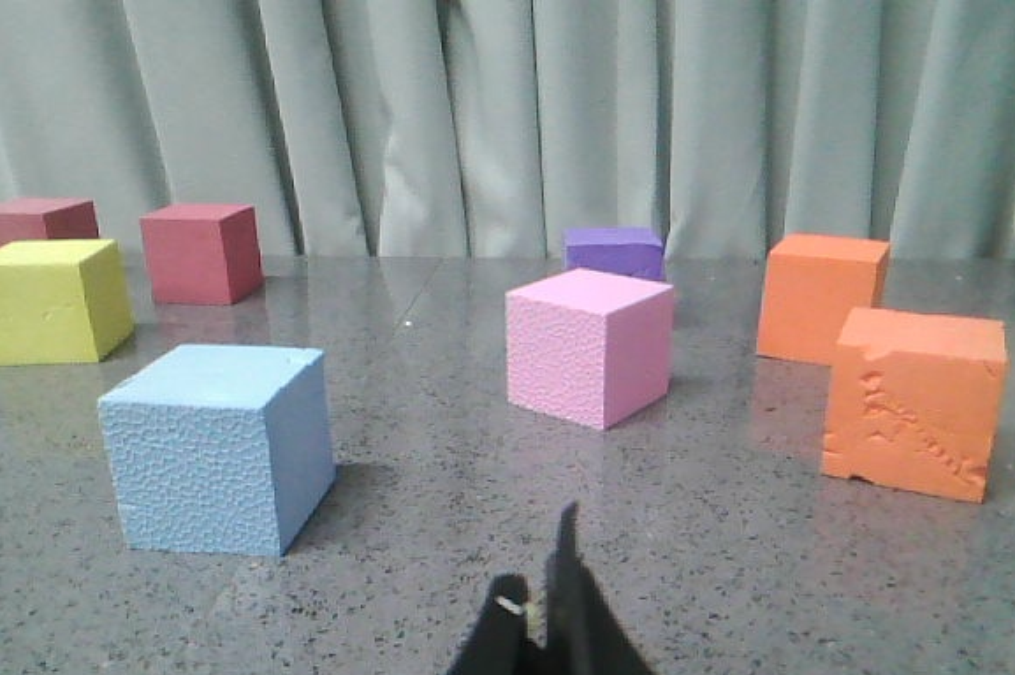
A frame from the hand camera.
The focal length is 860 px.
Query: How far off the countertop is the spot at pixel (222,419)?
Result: 5.4 cm.
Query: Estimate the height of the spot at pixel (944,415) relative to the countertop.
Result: 3.6 cm.
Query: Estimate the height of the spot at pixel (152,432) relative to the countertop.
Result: 4.8 cm.
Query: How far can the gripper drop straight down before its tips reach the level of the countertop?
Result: 9.9 cm.
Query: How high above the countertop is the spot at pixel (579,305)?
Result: 6.0 cm.
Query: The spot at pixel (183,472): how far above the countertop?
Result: 3.3 cm.
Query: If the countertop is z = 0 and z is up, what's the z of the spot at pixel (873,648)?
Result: 0.0 cm.
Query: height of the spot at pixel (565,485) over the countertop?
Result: 0.0 cm.
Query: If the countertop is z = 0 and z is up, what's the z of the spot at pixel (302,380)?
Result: 5.5 cm.
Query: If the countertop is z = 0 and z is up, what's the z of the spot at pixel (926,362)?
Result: 5.6 cm.
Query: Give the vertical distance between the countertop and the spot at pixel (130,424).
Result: 5.1 cm.
